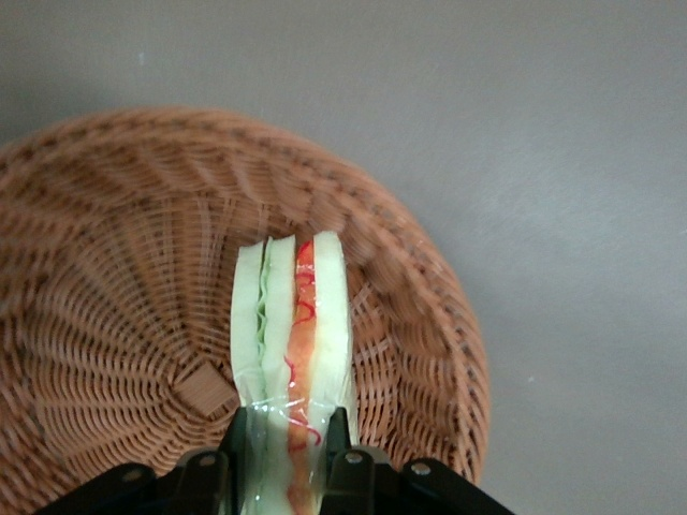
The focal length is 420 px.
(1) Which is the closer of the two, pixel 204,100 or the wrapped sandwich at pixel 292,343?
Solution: wrapped sandwich at pixel 292,343
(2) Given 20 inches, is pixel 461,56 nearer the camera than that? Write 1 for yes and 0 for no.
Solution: 1
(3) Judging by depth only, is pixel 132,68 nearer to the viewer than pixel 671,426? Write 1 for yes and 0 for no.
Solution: 1
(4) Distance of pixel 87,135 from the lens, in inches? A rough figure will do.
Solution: 7
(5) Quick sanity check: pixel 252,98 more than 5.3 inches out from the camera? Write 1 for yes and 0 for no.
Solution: 1
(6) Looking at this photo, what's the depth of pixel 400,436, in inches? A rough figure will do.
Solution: 9
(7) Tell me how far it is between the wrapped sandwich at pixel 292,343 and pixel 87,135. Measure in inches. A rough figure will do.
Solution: 5
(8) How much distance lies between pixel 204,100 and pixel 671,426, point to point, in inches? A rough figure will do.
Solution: 13
